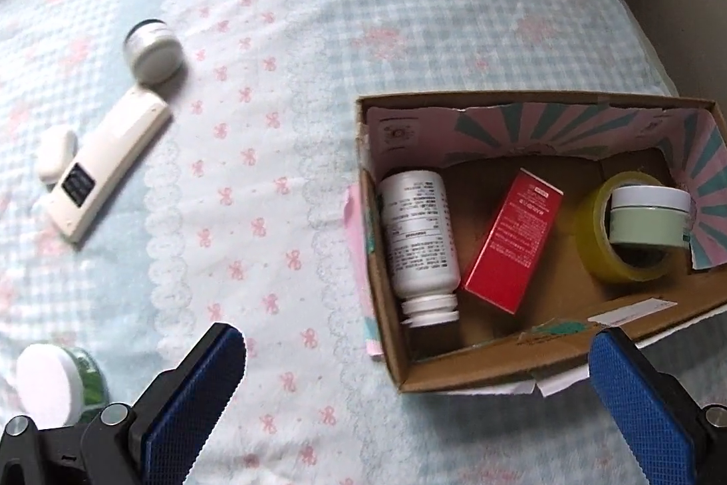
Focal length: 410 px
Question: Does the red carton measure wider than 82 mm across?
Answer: Nope

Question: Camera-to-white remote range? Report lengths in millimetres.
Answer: Approximately 285 mm

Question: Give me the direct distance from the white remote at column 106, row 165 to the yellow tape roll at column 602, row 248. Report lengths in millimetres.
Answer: Approximately 427 mm

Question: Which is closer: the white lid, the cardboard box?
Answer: The cardboard box

